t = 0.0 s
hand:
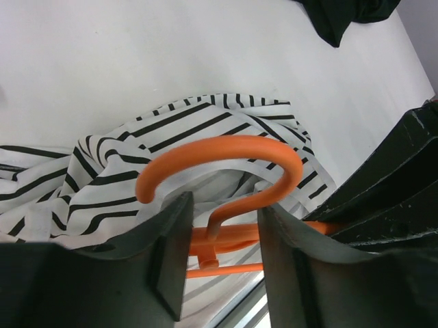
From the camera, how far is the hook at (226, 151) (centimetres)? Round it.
8 centimeters
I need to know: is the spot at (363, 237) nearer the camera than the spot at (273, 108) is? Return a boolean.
true
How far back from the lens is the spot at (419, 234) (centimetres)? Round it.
13 centimeters
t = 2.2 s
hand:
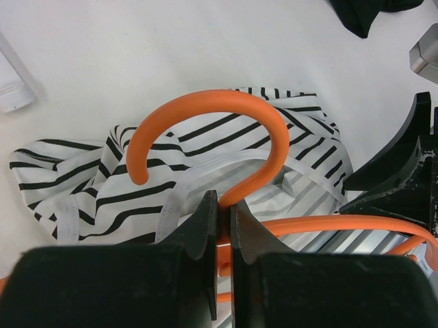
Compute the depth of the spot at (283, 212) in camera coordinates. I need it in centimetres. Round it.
25 centimeters
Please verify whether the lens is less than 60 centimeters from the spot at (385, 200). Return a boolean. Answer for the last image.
true
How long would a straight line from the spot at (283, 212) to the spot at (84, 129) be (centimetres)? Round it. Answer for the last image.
21 centimeters
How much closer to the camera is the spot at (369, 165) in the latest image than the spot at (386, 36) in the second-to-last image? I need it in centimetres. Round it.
23 centimeters
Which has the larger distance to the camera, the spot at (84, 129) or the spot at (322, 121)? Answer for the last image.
the spot at (322, 121)
